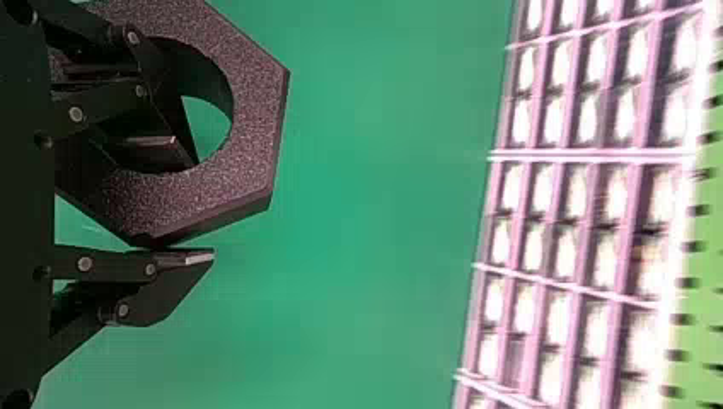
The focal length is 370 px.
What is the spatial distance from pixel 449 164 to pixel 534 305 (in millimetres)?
218

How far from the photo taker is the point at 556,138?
48.5 centimetres

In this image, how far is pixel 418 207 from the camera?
440mm

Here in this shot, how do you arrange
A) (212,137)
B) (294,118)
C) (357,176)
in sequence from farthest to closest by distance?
1. (357,176)
2. (294,118)
3. (212,137)

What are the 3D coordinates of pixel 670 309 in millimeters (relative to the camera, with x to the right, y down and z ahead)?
(381, 126, 451)

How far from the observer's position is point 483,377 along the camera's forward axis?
523mm

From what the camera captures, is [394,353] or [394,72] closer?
[394,72]

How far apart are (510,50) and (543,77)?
0.07m

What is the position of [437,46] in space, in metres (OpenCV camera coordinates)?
(0.086, -0.188, 0.427)

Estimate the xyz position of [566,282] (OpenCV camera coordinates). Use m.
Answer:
(0.255, 0.093, 0.458)

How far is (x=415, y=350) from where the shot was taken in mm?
478

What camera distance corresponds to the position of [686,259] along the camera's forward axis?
496 millimetres

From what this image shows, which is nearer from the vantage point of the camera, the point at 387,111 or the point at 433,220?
the point at 387,111

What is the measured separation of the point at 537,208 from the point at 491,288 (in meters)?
0.13

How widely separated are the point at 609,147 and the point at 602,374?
0.27m

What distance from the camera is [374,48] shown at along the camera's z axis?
0.36 meters

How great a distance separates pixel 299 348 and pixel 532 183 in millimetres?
366

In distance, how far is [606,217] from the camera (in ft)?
1.42

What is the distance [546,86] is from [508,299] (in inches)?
11.68

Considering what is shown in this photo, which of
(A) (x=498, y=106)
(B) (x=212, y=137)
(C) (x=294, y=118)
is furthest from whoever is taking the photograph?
(A) (x=498, y=106)

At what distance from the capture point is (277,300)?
328 mm

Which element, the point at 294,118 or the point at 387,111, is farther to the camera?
the point at 387,111

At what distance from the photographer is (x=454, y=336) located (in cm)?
53.4
